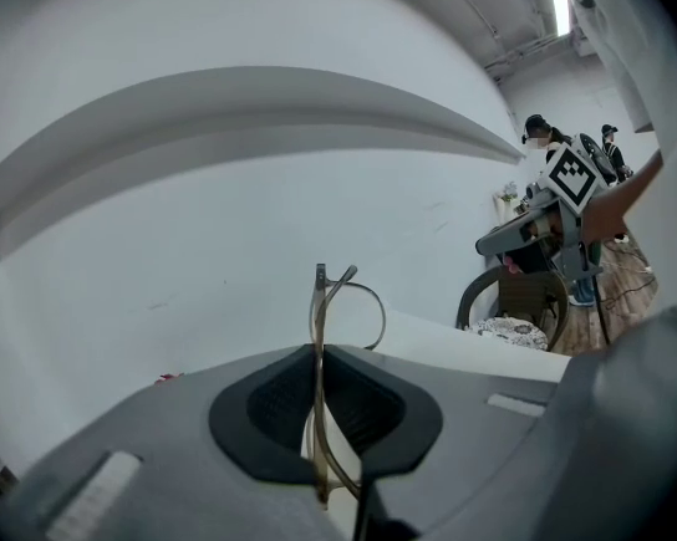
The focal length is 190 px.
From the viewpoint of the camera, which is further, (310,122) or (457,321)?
(457,321)

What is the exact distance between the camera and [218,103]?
1.026ft

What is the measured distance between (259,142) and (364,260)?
1.576 feet

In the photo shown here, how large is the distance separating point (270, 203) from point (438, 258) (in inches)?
30.20

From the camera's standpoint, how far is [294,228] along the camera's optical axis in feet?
1.611

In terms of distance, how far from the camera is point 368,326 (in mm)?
612

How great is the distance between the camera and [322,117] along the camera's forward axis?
513mm

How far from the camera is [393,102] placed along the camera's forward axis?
0.552 metres

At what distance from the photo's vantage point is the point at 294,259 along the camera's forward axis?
1.625 feet

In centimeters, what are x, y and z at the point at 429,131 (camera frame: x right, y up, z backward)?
(52.0, 74.7, -82.7)

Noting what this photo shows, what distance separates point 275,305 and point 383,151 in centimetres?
68.5

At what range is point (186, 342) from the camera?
364 millimetres

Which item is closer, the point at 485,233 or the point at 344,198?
the point at 344,198

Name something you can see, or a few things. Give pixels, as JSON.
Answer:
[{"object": "glasses", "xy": [321, 312]}]

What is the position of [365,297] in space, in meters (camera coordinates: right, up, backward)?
(0.089, -0.091, -0.623)

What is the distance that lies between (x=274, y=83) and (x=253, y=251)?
0.445 meters

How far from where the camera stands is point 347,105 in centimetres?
51.6

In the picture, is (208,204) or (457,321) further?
(457,321)
